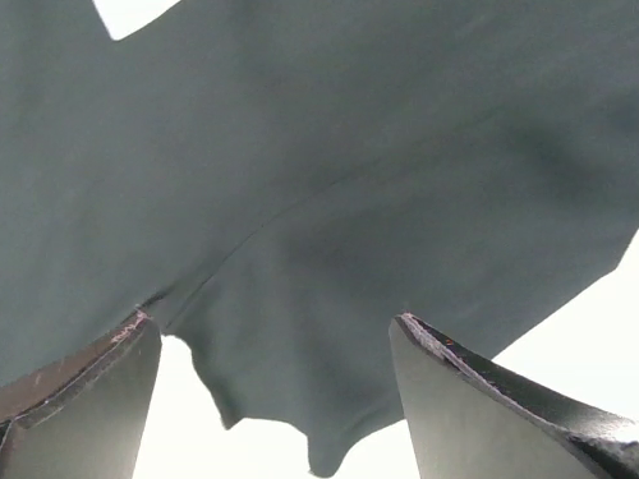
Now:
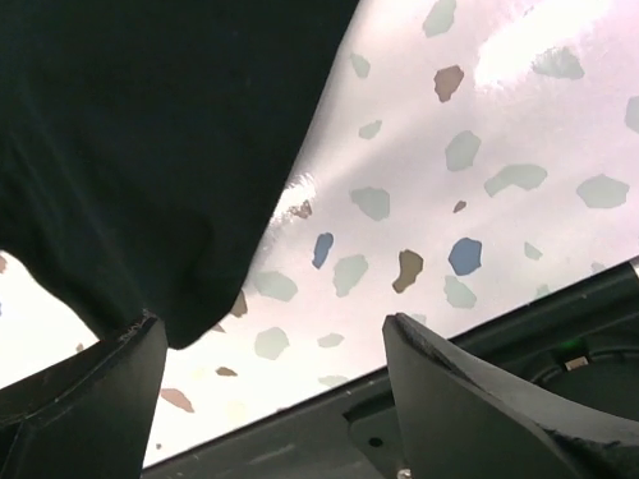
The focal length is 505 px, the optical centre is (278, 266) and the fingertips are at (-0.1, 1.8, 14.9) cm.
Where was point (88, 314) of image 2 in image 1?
[224, 404]
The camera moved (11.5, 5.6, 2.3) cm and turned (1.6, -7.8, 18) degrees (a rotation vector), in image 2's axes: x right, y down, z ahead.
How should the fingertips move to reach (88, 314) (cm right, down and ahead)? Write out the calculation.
Same point in image 1: (224, 404)
Lens distortion: small
Corrected for the turn = (224, 404) rotated by (-1.6, 7.8, -18) degrees = (340, 418)
Disparity in x = 340 - 88 = 252 px
Pixels from centre = 340 - 278 = 62 px
Depth = (focal length × move right - pixels from centre × move ahead) / disparity = (505 × 11.5 - 62 × 2.3) / 252 = (5807.5 - 142.6) / 252 = 5664.9 / 252 = 22.5 cm
Right of the camera = (x - centre x) × depth / focal length = (88 - 278) × 22.5 / 505 = -8.5 cm
Down from the camera = (y - centre y) × depth / focal length = (314 - 266) × 22.5 / 505 = 2.1 cm
Offset = (right, down, depth) - fingertips = (-8.5, 2.1, 22.5) - (-0.1, 1.8, 14.9) = (-8.4, 0.3, 7.6) cm
If I closed now, would that point be between the fingertips? no
